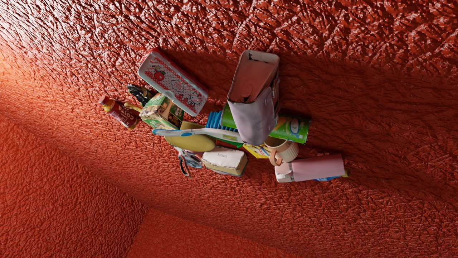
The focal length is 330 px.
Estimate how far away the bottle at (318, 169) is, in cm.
106.4
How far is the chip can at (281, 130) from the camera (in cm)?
89.0
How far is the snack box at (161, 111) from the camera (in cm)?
105.4
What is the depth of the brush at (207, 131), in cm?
97.6
